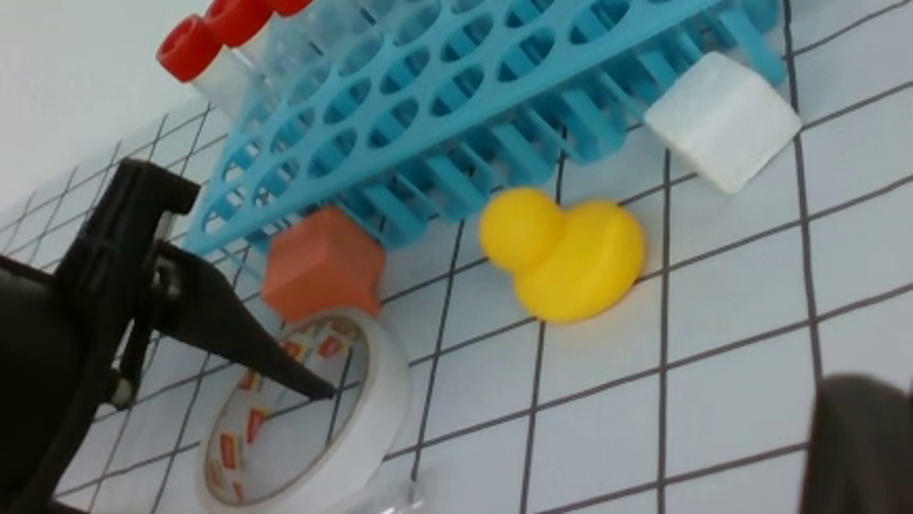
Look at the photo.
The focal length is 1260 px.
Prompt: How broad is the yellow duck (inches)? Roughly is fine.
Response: 2 inches.

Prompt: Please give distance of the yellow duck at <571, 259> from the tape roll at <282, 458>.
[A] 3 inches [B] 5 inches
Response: B

